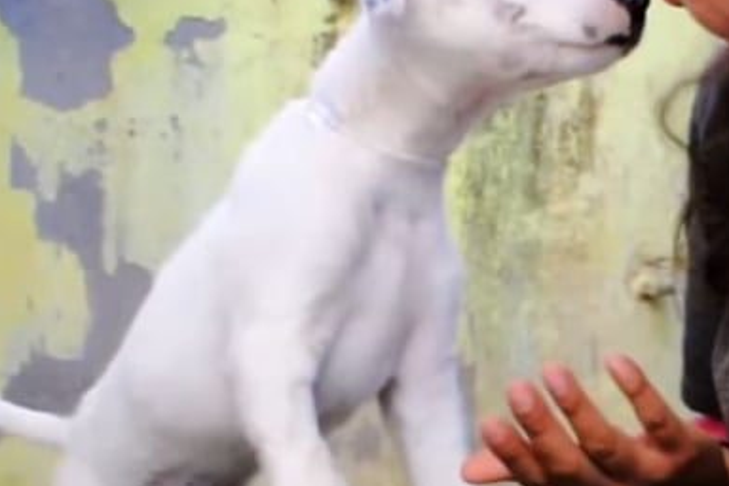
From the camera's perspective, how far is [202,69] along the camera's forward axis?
175 centimetres

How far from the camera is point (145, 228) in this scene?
1746 millimetres

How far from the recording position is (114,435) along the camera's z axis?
56.3 inches

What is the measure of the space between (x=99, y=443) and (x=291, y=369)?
0.71 feet

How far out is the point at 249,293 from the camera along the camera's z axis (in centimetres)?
134

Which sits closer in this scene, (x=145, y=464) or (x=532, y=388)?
(x=532, y=388)

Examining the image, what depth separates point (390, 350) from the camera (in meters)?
1.33

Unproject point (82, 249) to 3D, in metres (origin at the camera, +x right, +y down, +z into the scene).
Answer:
(-0.24, 0.01, 1.73)

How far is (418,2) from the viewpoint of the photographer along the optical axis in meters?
1.31

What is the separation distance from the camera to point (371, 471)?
5.42 ft

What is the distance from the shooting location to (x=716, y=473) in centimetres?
99

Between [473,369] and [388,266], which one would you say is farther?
[473,369]

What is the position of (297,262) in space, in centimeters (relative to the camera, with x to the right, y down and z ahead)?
(-4, 1, 131)

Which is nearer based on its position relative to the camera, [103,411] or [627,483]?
[627,483]

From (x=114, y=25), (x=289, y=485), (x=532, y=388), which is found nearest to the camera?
(x=532, y=388)

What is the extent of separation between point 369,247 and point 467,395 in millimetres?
573

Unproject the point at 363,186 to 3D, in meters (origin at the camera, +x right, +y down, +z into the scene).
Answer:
(0.00, -0.04, 1.33)

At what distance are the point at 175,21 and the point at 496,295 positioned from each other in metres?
0.40

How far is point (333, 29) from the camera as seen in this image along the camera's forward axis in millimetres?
1777

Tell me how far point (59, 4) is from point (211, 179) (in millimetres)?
195

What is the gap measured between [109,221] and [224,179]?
0.35ft

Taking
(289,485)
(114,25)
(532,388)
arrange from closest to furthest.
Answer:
(532,388) < (289,485) < (114,25)

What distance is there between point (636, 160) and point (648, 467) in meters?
1.01
